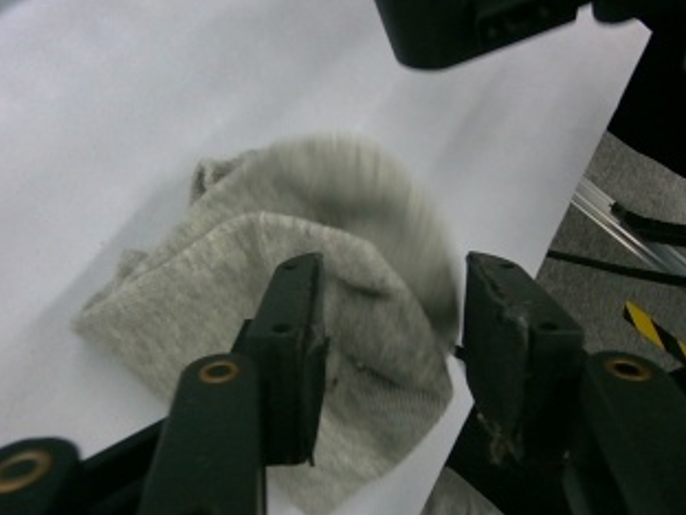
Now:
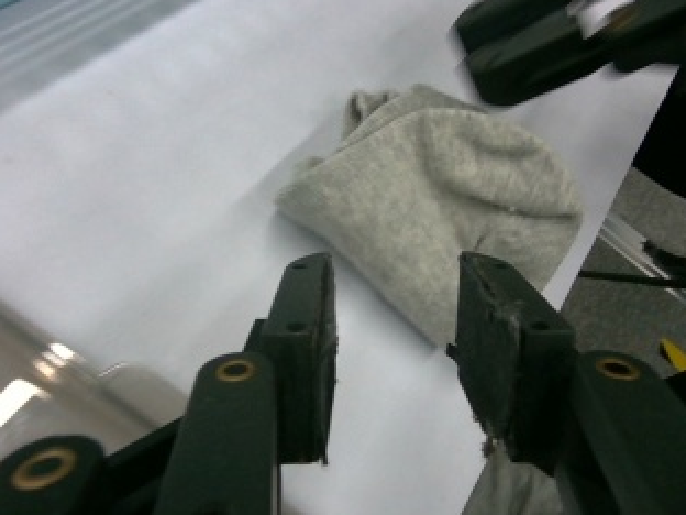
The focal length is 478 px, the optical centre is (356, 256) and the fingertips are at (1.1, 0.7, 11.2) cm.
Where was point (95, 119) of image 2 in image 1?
out of view
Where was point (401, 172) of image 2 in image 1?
[225, 299]
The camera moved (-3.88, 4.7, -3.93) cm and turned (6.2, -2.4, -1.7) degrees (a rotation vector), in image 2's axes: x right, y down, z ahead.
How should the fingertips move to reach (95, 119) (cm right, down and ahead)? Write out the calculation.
Match in image 1: out of view, so can't triangulate
Depth by eye ≈ 16.2 cm
Right of the camera = (x − centre x) × depth ÷ focal length = (95 − 356) × 16.2 ÷ 478 = -8.8 cm
Down from the camera = (y − centre y) × depth ÷ focal length = (119 − 256) × 16.2 ÷ 478 = -4.6 cm
From the fingertips = (right, down, depth) − fingertips = (-8.8, -4.6, 16.2) − (1.1, 0.7, 11.2) = (-9.9, -5.3, 5.0) cm
Would closing now pinch that exact spot? no
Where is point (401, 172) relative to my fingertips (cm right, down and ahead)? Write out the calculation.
Match in image 1: (225, 299)
Lens distortion: small
Corrected for the turn = (225, 299) rotated by (-6.2, 2.4, 1.7) degrees = (243, 347)
Disparity in y = 347 − 172 = 175 px
Pixels from centre = 347 − 256 = 91 px
Depth = (focal length × move down − pixels from centre × move ahead) ÷ disparity = (478 × 4.7 − 91 × (-3.93)) ÷ 175 = (2246.6 − (-357.63)) ÷ 175 = 2604.23 ÷ 175 = 14.9 cm
Right of the camera = (x − centre x) × depth ÷ focal length = (401 − 356) × 14.9 ÷ 478 = 1.4 cm
Down from the camera = (y − centre y) × depth ÷ focal length = (172 − 256) × 14.9 ÷ 478 = -2.6 cm
From the fingertips = (right, down, depth) − fingertips = (1.4, -2.6, 14.9) − (1.1, 0.7, 11.2) = (0.3, -3.3, 3.7) cm
Would closing now pinch that exact spot? no
